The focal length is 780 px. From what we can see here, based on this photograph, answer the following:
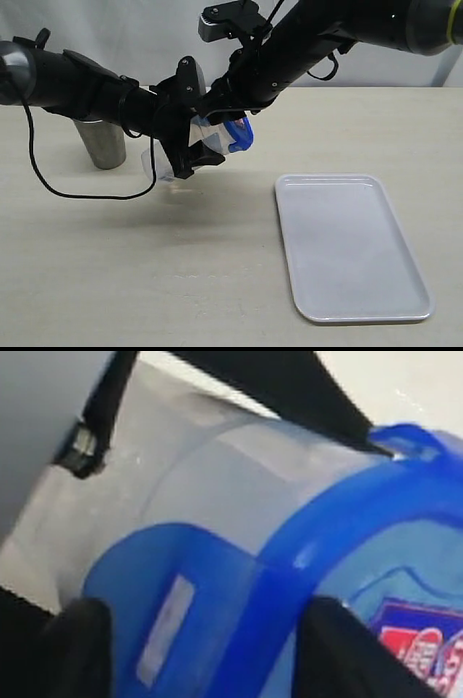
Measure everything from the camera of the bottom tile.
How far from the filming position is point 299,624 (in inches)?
4.44

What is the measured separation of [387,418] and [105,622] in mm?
233

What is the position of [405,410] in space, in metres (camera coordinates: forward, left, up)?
(0.320, -0.070, 0.046)

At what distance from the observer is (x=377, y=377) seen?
323mm

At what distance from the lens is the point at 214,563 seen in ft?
0.405

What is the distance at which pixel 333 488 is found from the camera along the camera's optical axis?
12.3 cm

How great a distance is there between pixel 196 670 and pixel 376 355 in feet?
0.759

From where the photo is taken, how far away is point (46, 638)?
101mm

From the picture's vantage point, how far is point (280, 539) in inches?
4.65

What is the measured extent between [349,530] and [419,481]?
1.7cm

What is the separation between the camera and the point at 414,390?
0.321 metres

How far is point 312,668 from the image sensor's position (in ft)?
0.346

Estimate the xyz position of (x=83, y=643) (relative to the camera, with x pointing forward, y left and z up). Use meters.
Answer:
(0.099, 0.019, -0.015)

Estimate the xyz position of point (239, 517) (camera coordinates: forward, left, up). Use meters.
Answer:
(0.125, -0.001, 0.001)

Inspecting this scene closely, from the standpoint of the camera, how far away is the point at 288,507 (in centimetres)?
12.1
